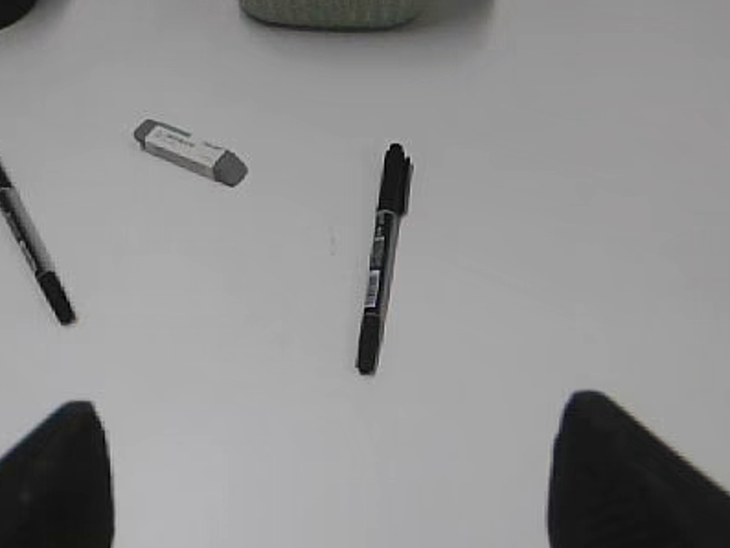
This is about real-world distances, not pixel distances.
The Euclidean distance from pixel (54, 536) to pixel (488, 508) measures 286 mm.
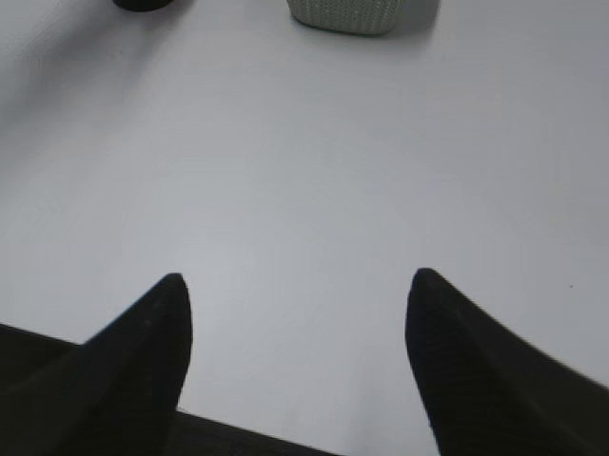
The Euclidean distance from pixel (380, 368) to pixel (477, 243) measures 131 mm.
